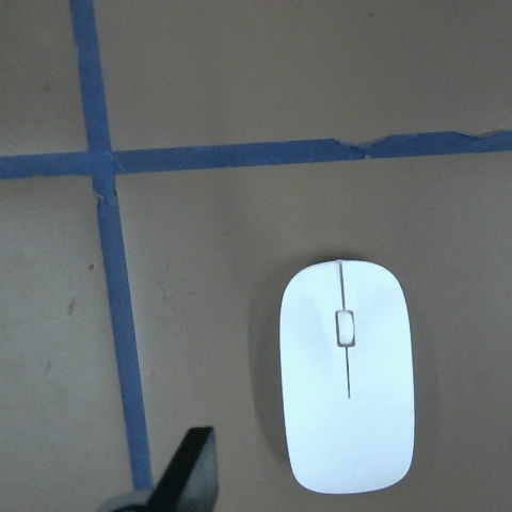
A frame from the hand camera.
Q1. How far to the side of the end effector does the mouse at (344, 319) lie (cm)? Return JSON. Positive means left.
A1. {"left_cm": 0.4}

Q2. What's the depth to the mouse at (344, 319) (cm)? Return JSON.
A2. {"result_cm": 21.2}

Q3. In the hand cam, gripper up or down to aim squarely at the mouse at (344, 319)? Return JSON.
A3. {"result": "up"}

